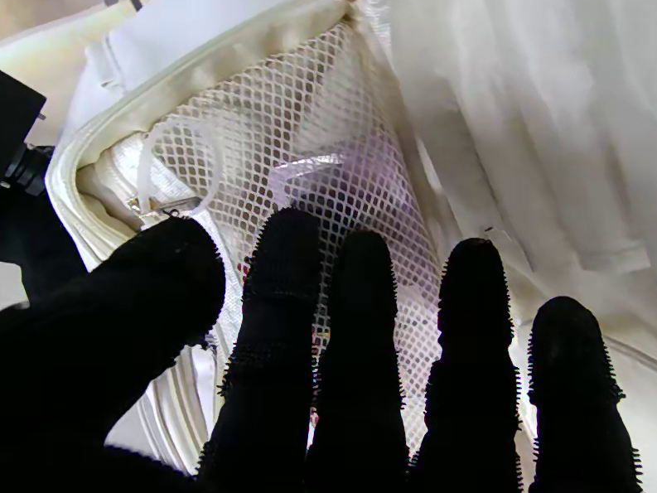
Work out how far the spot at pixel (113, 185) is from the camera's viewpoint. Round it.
About 0.15 meters.
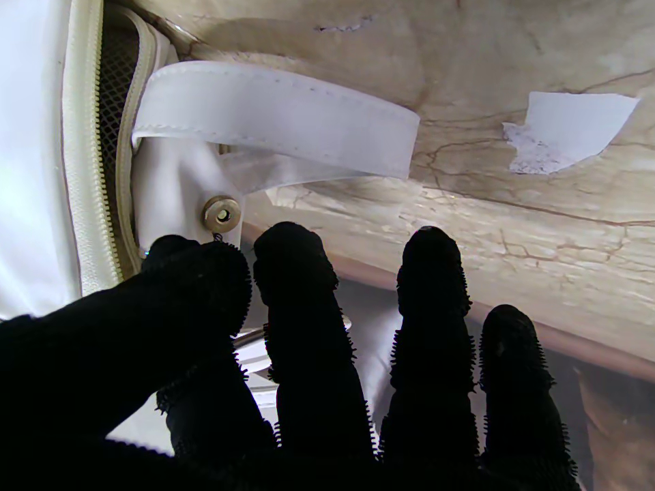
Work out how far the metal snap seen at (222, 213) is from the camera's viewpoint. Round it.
About 0.14 meters.
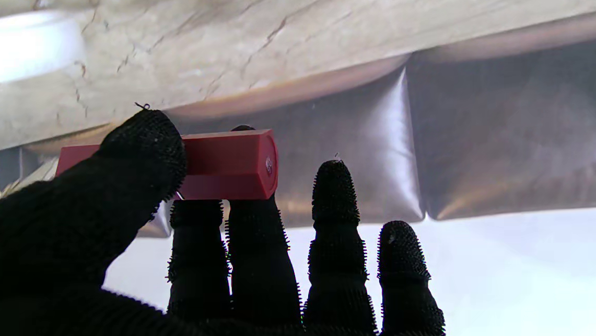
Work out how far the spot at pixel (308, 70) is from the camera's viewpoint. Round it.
About 0.39 meters.
